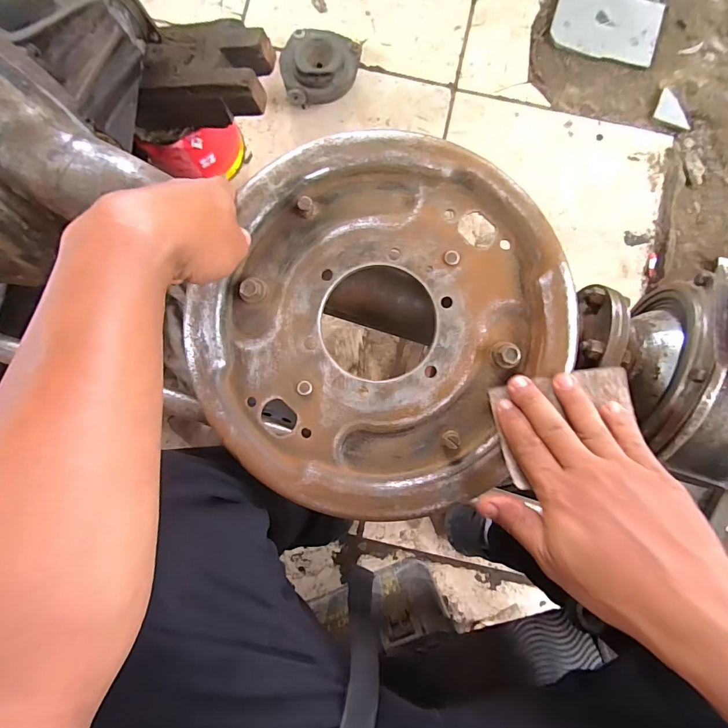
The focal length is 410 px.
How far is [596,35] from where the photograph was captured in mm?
727

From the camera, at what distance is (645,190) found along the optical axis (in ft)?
2.333

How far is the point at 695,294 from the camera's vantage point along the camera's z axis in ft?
1.116

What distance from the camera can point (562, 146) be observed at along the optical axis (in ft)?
2.358

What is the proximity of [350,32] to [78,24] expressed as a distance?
1.602 ft

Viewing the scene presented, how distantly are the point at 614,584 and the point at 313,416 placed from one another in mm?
218

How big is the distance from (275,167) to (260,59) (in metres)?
0.287

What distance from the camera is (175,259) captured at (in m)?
0.213

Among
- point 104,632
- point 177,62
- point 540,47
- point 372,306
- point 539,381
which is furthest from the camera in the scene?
point 540,47

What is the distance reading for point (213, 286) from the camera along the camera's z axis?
319 mm

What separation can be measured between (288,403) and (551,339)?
0.211 meters

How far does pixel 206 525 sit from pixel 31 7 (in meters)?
0.518

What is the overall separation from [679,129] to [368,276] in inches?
29.47

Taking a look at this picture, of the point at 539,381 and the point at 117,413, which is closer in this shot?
the point at 117,413

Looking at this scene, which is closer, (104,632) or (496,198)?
(104,632)

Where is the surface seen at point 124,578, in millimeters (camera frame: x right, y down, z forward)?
(-103, 92, 174)

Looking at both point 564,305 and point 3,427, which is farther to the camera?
point 564,305

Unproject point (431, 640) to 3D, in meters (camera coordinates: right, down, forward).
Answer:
(0.073, 0.297, 0.435)

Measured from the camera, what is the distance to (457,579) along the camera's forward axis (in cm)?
65.3

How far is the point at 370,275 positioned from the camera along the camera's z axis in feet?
1.149

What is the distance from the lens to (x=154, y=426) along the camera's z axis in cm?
20.4

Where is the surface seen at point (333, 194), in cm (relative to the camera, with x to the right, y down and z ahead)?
(-2.6, -14.1, 33.7)

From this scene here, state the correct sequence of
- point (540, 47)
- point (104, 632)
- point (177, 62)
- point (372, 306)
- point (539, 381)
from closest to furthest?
point (104, 632)
point (539, 381)
point (372, 306)
point (177, 62)
point (540, 47)
